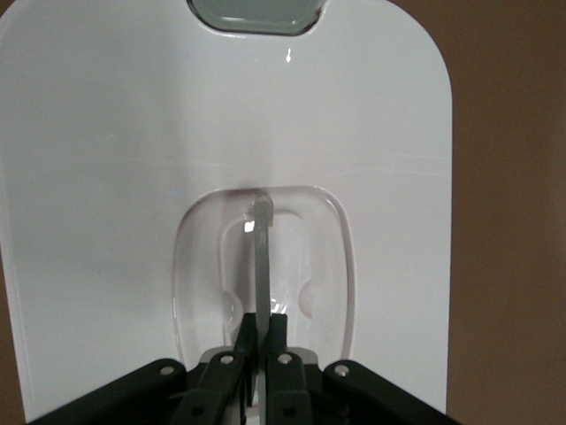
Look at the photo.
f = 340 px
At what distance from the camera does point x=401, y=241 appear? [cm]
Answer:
19.5 cm
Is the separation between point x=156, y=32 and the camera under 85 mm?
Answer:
no
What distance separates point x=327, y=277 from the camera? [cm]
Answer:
18.9 cm
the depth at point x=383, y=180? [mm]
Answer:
189 mm
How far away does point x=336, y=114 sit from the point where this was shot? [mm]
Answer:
182 mm
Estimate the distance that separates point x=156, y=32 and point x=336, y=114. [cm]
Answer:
9.6 cm
